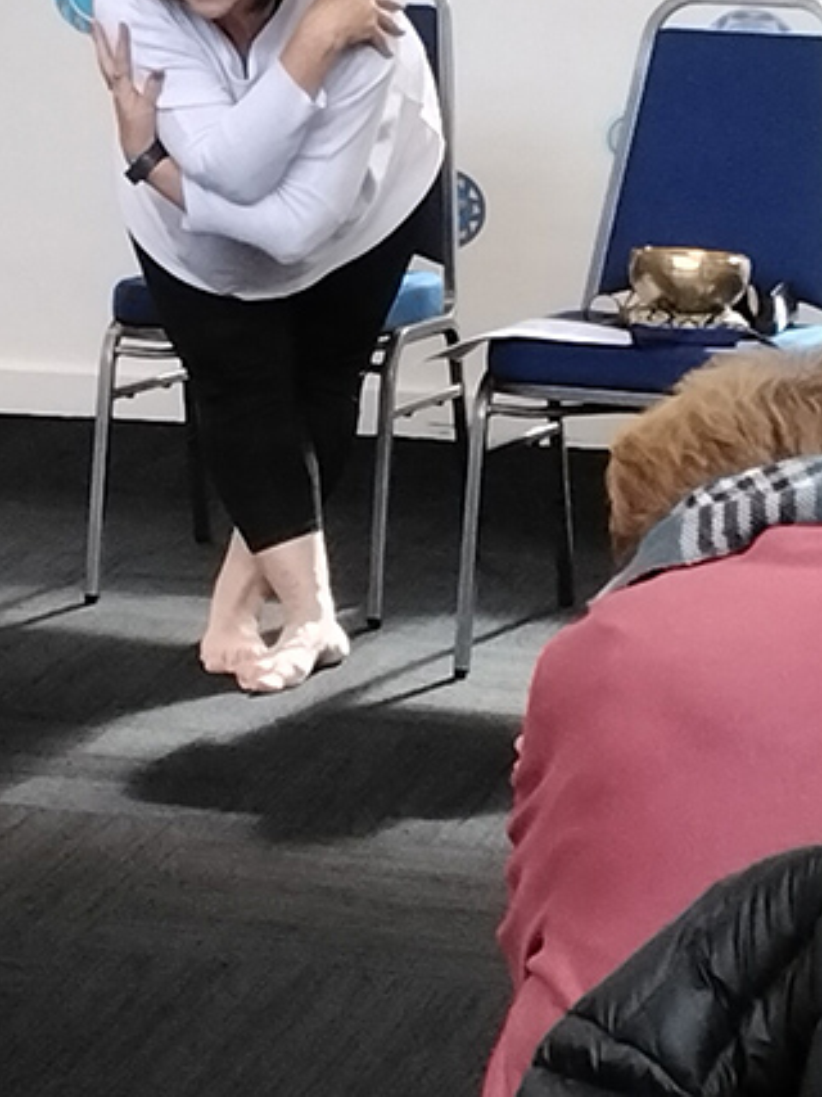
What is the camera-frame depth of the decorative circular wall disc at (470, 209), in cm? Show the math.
Edge pixels: (461, 171), (466, 246)
Real size parallel to the image plane ≈ 12.0 cm
Apparent size = √((466 − 461)² + (246 − 171)²) = 75 px
Focal length ≈ 2930 px
Distance from the camera = focal length × real size ÷ apparent size = 2930 × 12.0 ÷ 75 = 468.8 cm
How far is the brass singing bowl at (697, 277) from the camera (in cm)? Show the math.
Edge pixels: (629, 275), (750, 286)
Real size parallel to the image plane ≈ 15.6 cm
Apparent size = √((750 − 629)² + (286 − 275)²) = 121 px
Distance from the camera = focal length × real size ÷ apparent size = 2930 × 15.6 ÷ 121 = 377.8 cm
